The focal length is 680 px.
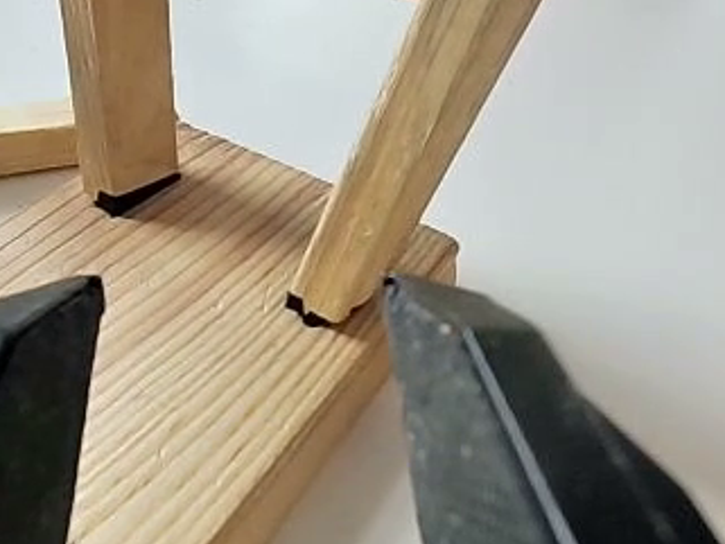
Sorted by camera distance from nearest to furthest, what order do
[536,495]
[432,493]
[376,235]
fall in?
[536,495] < [432,493] < [376,235]

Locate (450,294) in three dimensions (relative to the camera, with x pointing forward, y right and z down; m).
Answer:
(0.096, 0.012, 0.003)

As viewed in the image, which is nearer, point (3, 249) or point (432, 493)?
point (432, 493)

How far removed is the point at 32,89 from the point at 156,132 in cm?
14.0

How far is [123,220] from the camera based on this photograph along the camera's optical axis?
0.22 metres

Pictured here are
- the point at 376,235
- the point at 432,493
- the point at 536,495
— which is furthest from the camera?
the point at 376,235

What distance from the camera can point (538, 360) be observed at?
7.4cm

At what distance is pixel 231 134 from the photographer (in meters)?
0.31

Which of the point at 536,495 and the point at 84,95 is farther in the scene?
the point at 84,95

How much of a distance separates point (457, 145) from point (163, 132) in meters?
0.11

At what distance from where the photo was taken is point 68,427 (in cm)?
8.4

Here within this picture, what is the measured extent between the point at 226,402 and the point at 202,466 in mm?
19

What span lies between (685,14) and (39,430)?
0.50 m

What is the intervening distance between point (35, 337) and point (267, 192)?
170 millimetres

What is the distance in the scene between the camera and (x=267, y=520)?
165mm

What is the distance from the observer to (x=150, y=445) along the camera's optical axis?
15.8 centimetres

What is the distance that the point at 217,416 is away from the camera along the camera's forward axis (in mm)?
166

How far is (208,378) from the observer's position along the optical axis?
0.17 m

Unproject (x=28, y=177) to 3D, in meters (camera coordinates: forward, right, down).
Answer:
(0.272, -0.140, -0.040)

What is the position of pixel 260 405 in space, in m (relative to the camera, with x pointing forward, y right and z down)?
(0.170, -0.025, 0.033)

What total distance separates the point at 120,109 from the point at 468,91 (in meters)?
0.12

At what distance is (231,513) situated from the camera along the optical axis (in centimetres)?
14.9
